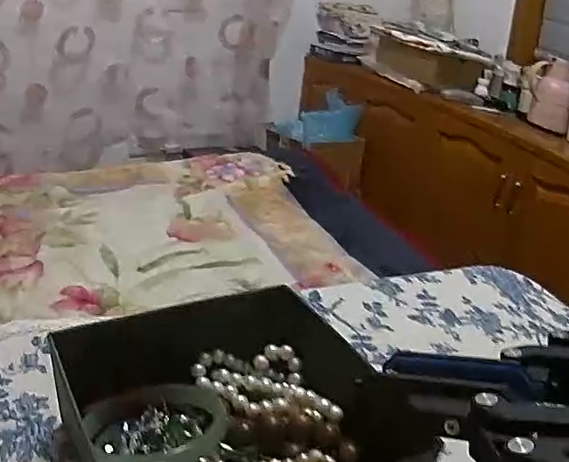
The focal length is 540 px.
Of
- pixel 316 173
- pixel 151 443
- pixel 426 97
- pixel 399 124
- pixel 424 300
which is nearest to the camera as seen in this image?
pixel 151 443

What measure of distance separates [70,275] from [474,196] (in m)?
1.196

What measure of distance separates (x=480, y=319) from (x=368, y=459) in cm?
20.7

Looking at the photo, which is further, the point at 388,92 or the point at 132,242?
the point at 388,92

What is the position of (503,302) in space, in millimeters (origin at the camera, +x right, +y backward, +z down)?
(189, -434, 53)

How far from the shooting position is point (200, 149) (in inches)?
86.70

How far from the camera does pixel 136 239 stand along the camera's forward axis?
1038 millimetres

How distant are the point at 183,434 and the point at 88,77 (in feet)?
6.246

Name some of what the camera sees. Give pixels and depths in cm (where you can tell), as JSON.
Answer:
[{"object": "green jade bangle", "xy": [98, 429]}, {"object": "cluttered wooden sideboard", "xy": [484, 161], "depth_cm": 154.8}, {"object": "floral bedspread", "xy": [12, 249], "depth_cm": 93.6}]

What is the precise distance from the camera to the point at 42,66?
1.766 metres

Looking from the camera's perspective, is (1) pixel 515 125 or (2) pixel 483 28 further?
(2) pixel 483 28

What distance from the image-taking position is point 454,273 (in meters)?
0.464

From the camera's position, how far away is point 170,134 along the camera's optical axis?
83.55 inches

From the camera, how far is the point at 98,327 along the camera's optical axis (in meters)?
0.232

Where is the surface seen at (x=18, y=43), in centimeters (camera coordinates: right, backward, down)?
(-90.5, -168.1, -71.7)

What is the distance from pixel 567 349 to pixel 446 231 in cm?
157.9

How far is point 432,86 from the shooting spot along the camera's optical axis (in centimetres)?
172.9

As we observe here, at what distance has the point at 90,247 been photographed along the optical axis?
987mm
